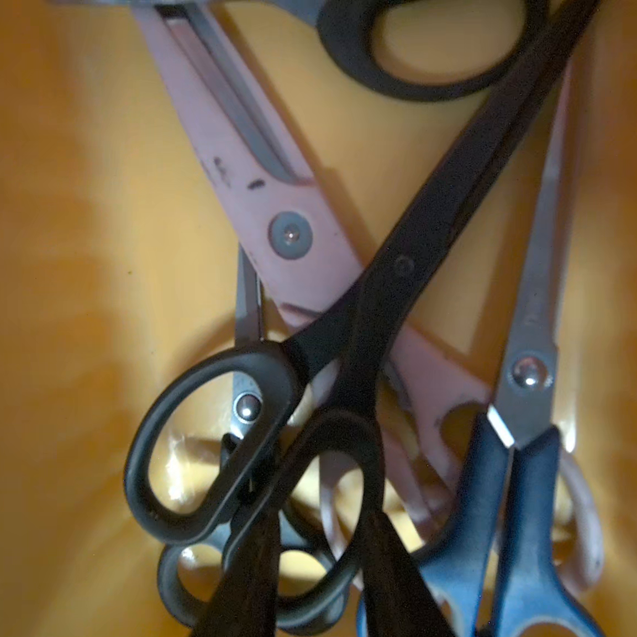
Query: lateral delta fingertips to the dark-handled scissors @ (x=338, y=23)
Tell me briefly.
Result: 0.005 m to the right or so.
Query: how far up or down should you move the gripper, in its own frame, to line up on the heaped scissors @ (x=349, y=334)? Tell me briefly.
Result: Move the gripper 0.043 m up.
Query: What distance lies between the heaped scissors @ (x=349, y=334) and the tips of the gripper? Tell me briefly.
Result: Estimated at 0.050 m.
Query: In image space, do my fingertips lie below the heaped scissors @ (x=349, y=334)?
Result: Yes.
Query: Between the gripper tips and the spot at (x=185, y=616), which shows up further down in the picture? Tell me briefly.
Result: In the picture, the spot at (x=185, y=616) appears further down.
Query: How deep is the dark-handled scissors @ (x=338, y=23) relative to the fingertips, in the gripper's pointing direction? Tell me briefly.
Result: The dark-handled scissors @ (x=338, y=23) are 0.049 m ahead.
